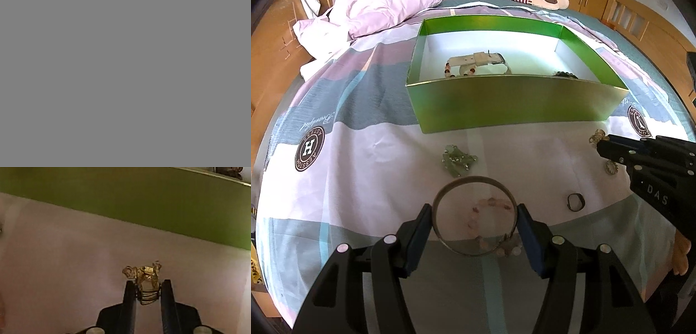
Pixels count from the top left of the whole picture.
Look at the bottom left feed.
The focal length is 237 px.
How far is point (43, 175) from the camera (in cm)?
15.4
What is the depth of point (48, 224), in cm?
18.2
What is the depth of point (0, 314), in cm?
14.6
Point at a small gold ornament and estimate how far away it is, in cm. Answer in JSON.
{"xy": [145, 275], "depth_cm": 12.1}
